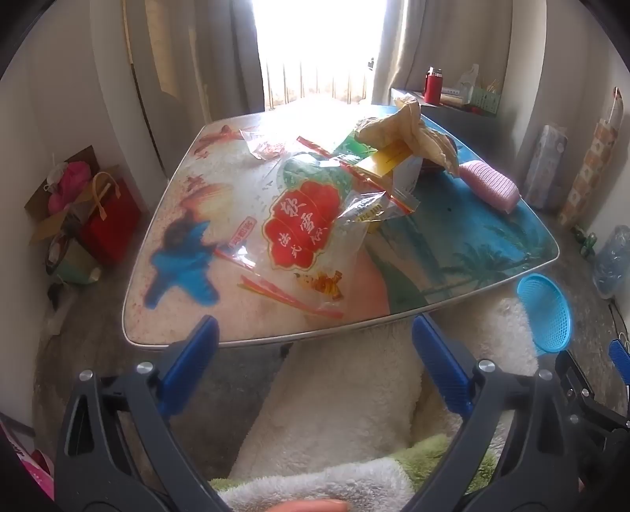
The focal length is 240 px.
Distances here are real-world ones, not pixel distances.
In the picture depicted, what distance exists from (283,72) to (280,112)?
1842 mm

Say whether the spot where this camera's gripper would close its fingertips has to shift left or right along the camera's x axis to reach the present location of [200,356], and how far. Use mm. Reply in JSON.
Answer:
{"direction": "left", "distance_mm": 48}

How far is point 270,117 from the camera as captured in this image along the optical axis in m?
0.512

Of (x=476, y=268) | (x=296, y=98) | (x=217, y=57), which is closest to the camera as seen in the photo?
(x=476, y=268)

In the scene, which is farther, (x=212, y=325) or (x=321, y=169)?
(x=321, y=169)

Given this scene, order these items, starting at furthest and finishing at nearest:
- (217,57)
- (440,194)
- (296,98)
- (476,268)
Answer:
(296,98), (217,57), (440,194), (476,268)

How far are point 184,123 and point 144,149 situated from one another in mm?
264

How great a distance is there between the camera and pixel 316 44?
1.594 metres

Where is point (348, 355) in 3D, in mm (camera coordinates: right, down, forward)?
(26, 87, 186)

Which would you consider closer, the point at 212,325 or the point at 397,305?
the point at 212,325

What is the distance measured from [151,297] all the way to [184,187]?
19.2cm

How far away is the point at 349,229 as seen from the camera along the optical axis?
180 millimetres

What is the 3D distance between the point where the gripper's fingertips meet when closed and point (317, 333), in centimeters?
6.2

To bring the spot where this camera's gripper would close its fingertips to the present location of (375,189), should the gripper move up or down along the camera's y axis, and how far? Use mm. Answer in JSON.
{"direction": "up", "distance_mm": 86}

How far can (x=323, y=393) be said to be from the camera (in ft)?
0.559

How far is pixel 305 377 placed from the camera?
7.17 inches

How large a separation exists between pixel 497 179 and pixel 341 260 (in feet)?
0.963

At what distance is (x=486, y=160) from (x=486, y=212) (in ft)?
4.115

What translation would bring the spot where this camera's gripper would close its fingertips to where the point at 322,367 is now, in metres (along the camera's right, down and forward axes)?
(0.004, 0.062, 0.054)

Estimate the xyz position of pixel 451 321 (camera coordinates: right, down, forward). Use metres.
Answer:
(0.134, 0.071, 0.210)

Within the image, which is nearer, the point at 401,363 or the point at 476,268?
the point at 401,363

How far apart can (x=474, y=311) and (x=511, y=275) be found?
7.0 centimetres

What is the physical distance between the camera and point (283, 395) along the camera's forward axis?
0.177 meters

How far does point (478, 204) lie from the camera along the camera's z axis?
0.948ft

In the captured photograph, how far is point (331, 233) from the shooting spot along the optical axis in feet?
0.589

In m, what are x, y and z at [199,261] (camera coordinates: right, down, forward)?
(-0.122, 0.011, 0.230)

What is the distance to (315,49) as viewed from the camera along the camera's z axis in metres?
1.632
